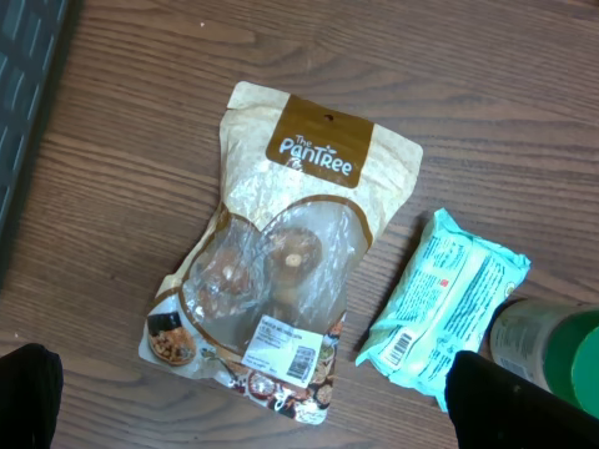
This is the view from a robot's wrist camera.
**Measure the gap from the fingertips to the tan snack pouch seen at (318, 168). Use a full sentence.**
Measured at the fingertips, my distance to the tan snack pouch is 8.3 in.

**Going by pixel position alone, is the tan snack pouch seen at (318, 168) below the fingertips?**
No.

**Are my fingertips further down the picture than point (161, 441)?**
No.

